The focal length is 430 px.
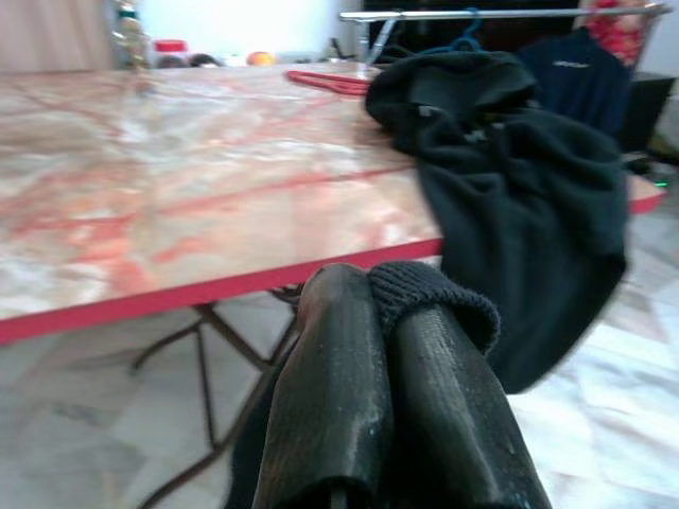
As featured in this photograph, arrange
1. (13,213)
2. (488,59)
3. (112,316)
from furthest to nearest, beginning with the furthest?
1. (488,59)
2. (13,213)
3. (112,316)

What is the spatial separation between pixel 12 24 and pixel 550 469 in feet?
4.71

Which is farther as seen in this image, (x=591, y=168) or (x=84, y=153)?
(x=84, y=153)

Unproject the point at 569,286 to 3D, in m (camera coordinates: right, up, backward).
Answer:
(0.195, -0.028, -0.368)

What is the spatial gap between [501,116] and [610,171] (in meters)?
0.12

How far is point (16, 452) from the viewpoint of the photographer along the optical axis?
89.6 cm

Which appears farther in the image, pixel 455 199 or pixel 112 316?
pixel 455 199

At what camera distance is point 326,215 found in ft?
1.19

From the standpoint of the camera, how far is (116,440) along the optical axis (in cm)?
92.0

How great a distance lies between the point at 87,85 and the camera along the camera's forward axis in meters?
0.80

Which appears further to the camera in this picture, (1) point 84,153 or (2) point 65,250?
(1) point 84,153

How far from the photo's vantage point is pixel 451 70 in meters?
0.47

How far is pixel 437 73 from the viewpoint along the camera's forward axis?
1.550 ft

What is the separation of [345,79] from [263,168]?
0.47 meters

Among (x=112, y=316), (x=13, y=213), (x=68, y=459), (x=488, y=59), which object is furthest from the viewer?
(x=68, y=459)

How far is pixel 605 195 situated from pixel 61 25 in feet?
3.41

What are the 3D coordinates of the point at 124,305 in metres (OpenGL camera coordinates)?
(-0.139, -0.033, -0.270)

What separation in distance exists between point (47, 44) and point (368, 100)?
0.77 metres

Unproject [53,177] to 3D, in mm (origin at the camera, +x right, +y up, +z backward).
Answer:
(-288, 76, -423)

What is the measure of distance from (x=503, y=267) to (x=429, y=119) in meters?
0.19

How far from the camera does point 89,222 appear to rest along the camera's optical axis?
0.35m

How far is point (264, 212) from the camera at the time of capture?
366 millimetres

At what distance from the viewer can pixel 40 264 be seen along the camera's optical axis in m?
0.30
